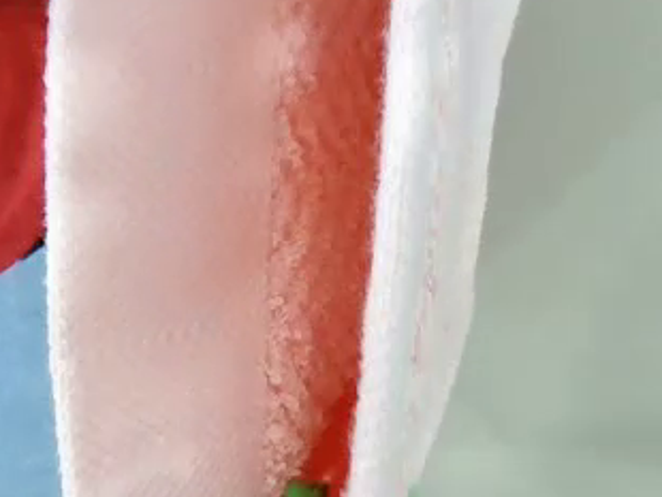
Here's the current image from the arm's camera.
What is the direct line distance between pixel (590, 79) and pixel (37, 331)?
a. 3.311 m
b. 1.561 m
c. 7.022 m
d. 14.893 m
b
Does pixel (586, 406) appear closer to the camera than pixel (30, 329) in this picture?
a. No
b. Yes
b
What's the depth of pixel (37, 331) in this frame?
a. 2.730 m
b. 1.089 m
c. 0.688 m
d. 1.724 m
d
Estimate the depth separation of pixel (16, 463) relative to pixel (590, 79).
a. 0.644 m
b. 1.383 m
b
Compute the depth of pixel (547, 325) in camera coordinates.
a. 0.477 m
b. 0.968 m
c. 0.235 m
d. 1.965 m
a
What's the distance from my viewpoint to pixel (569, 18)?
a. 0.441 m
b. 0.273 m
a
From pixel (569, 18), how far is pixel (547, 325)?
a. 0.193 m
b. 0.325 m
a
